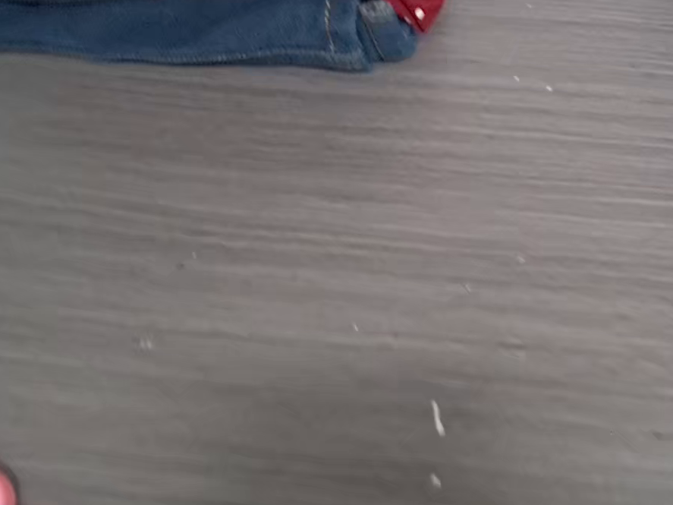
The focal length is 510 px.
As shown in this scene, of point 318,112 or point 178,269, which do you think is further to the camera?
point 318,112

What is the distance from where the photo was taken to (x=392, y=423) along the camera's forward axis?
15.8 cm

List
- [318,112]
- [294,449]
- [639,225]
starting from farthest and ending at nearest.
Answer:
1. [318,112]
2. [639,225]
3. [294,449]

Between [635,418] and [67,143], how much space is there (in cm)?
23.9

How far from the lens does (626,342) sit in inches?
6.27

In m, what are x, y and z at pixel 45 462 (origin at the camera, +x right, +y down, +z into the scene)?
(-0.087, 0.060, 0.168)

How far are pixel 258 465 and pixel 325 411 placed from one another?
0.025 m

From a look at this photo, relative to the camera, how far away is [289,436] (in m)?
0.161

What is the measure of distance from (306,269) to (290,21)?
9.7 centimetres

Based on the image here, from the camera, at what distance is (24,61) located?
26.0 cm

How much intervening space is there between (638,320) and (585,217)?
0.137 feet

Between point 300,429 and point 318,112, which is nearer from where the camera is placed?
point 300,429

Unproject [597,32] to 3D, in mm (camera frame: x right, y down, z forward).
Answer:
(124, -97, 229)

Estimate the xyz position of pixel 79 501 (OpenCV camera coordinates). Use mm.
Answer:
(-74, 69, 161)

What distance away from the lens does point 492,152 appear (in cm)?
20.4

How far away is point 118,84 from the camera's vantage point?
246 millimetres

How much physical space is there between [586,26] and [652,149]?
7.1 cm

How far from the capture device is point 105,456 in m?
0.166

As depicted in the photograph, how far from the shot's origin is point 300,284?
18.6 centimetres

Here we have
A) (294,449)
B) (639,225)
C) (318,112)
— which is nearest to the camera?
(294,449)

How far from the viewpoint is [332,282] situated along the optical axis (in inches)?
7.27

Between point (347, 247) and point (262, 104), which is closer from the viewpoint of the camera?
point (347, 247)

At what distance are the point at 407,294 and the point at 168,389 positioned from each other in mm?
84
